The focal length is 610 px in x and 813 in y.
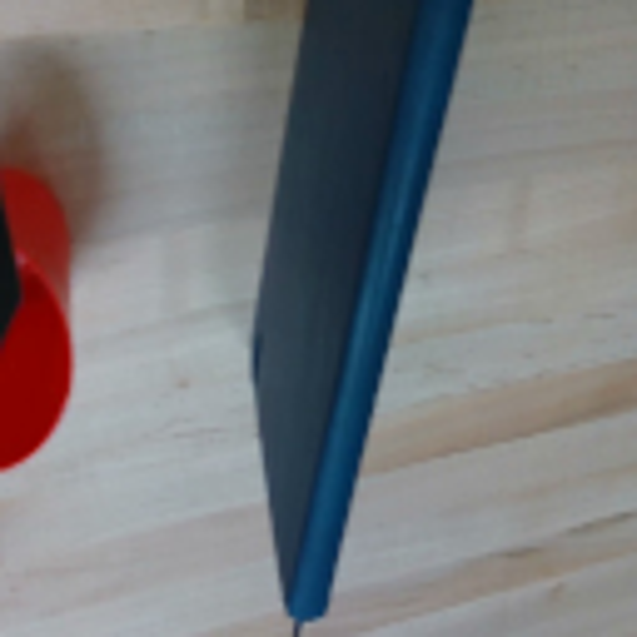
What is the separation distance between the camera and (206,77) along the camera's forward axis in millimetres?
306

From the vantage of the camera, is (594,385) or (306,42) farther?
(594,385)

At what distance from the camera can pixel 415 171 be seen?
187 mm

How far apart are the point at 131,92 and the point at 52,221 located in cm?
6.2

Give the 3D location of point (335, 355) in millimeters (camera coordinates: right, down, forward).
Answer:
(6, 10, 212)

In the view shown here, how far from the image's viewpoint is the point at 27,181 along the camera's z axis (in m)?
0.287

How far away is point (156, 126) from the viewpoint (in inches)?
12.11

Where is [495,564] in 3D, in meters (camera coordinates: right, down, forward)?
(0.133, 0.141, 0.469)

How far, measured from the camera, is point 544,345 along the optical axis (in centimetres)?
41.0

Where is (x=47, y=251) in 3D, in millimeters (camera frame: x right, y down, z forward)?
(-109, -20, 249)

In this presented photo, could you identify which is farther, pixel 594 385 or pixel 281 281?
pixel 594 385

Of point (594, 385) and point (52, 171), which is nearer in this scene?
point (52, 171)

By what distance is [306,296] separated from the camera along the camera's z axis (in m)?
0.254

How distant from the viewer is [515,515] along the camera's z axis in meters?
0.456

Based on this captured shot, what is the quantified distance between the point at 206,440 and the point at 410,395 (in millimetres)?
131

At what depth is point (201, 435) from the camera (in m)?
0.368

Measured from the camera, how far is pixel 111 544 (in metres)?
0.378

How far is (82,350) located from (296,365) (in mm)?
142

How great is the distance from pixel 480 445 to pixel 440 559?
0.248 ft

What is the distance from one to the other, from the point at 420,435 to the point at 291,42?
20.8 cm

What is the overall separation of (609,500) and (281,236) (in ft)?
1.084
